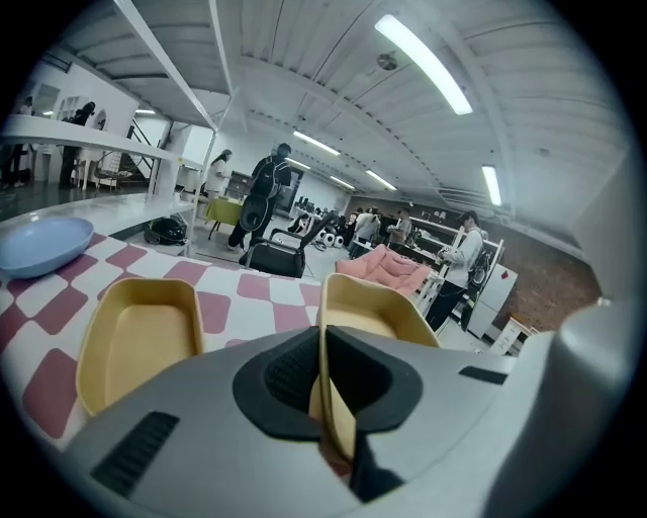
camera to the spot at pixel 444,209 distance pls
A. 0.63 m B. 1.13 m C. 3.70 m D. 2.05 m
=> C. 3.70 m
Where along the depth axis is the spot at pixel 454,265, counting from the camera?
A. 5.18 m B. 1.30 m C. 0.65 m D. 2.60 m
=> B. 1.30 m
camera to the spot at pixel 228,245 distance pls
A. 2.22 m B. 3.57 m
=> A. 2.22 m
